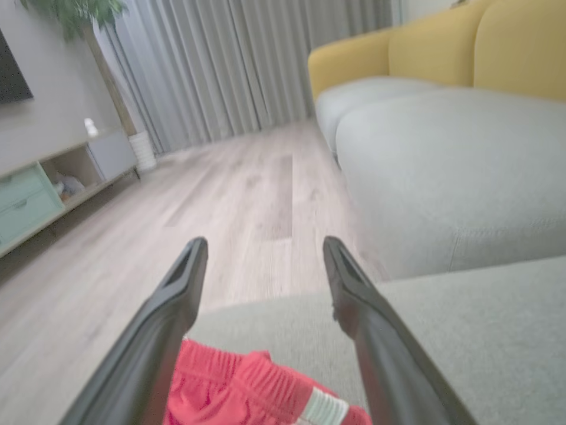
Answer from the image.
Judge whether the surface at (x=177, y=104) lies more than 800 centimetres away from the camera. (Y/N)
N.
What's the 3D distance the surface at (x=62, y=121) to the surface at (x=336, y=122), in centimetres?
Around 224 centimetres.
Order the surface at (x=62, y=121) and the surface at (x=6, y=392) by distance to the camera: which is closest?
The surface at (x=6, y=392).
Does the surface at (x=336, y=122) appear closer to the camera than the surface at (x=345, y=232) in this picture? (Y/N)
N.
Which of the surface at (x=252, y=98) or the surface at (x=52, y=92) is the shorter distance from the camera?
The surface at (x=52, y=92).
